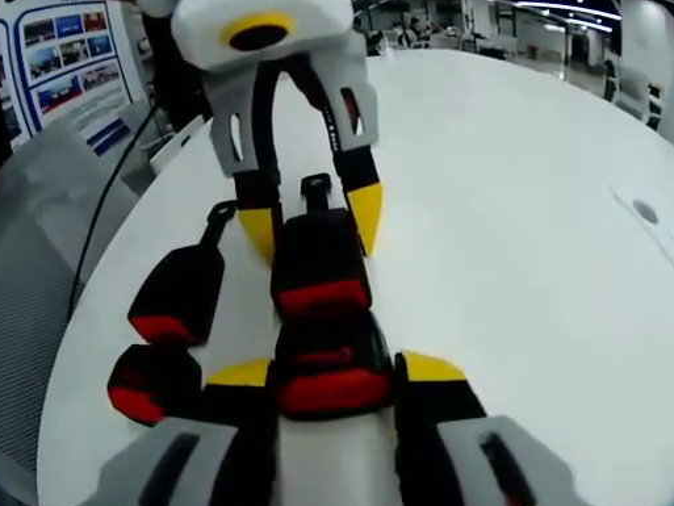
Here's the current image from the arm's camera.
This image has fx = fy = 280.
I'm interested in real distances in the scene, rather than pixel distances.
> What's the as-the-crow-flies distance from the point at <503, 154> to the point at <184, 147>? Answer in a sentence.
That's roughly 20.4in.
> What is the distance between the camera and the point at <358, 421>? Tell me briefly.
Estimated at 4.3in.
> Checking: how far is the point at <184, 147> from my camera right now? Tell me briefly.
17.4in or so.
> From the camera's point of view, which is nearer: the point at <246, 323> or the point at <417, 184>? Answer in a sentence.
The point at <246, 323> is nearer the lens.
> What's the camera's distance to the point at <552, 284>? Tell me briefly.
Maybe 5.4in.
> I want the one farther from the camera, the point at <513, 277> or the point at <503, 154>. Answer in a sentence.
The point at <503, 154> is further.
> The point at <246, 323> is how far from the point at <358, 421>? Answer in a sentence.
It's about 3.4in.
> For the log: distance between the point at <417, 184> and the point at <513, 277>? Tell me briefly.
Somewhere around 4.7in.
